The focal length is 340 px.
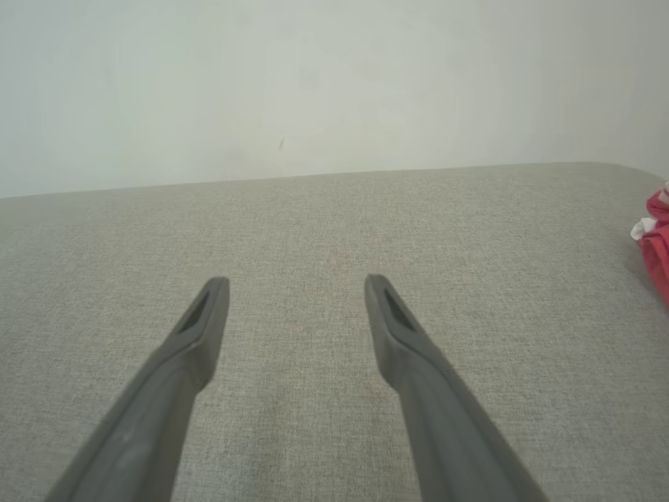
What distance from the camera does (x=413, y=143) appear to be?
0.590 m

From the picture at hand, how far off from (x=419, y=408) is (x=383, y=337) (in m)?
0.021

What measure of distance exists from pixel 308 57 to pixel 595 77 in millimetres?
425

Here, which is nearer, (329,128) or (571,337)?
(571,337)

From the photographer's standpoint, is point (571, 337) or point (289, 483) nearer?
point (289, 483)

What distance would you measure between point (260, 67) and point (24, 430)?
1.781 feet

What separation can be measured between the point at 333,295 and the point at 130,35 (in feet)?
1.864

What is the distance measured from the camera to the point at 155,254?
27.5cm

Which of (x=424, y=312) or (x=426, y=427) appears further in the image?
(x=424, y=312)

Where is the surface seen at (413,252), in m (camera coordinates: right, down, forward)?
(0.060, 0.001, 0.264)

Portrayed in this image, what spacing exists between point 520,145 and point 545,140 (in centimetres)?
3.7

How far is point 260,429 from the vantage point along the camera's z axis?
6.16 inches

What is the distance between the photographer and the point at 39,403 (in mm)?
167

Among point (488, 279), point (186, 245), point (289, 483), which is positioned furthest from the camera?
point (186, 245)

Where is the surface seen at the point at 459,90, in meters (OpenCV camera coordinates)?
(0.189, -0.244, 0.547)

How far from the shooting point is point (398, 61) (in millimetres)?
530

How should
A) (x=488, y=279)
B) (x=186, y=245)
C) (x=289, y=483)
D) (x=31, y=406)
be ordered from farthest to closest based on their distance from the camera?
(x=186, y=245) → (x=488, y=279) → (x=31, y=406) → (x=289, y=483)

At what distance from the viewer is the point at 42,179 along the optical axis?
642mm

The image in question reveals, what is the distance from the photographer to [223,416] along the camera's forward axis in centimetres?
16.1

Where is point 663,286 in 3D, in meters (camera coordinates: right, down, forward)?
(0.206, 0.022, 0.217)

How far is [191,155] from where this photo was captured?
2.010 ft

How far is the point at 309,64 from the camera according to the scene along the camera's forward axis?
0.536m

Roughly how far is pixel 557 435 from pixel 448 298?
9.1 cm
